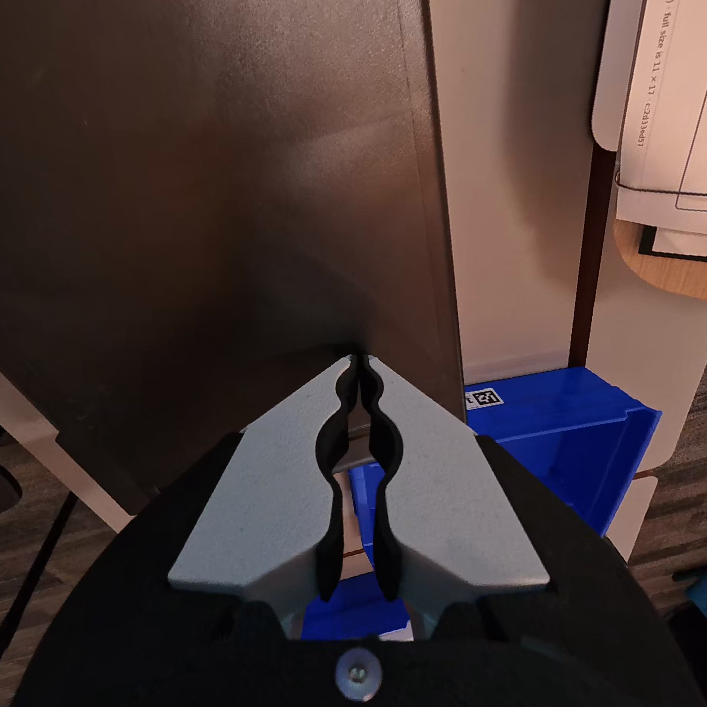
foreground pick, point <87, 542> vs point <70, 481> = point <70, 481>
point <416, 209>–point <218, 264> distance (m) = 0.06
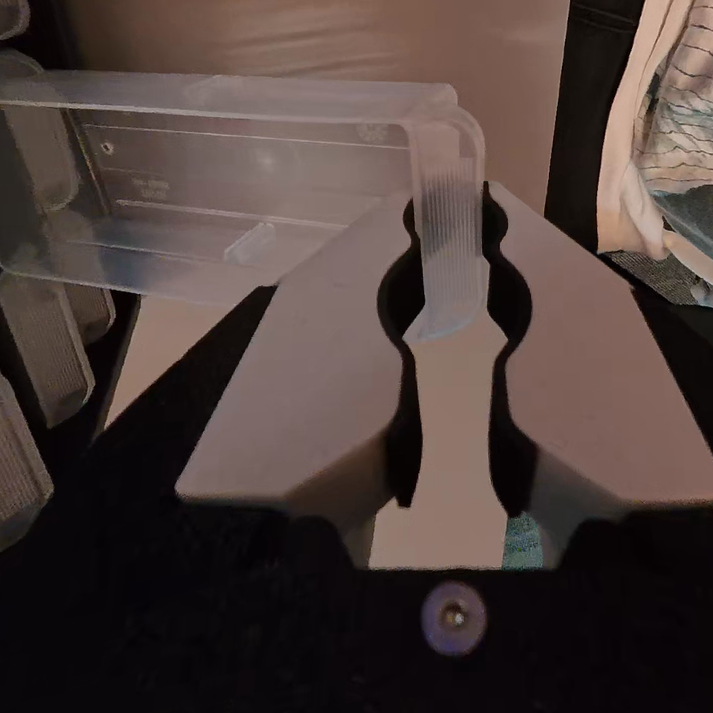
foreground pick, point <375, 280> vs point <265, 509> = point <265, 509>
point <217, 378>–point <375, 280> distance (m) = 0.03
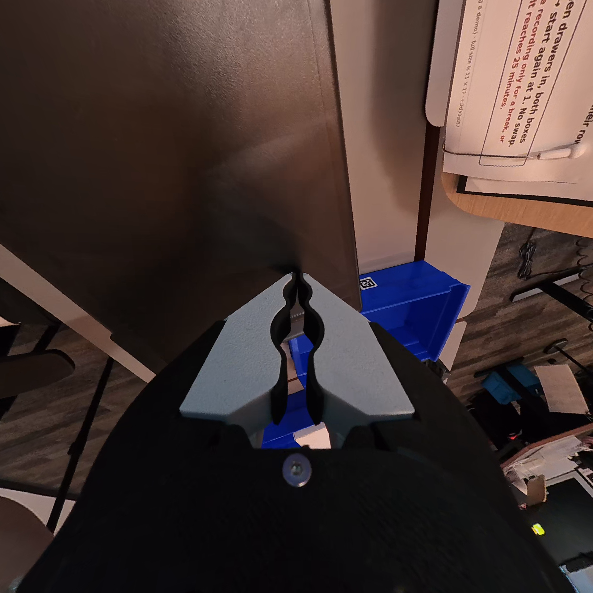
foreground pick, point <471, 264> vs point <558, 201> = point <558, 201>
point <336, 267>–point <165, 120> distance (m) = 0.11
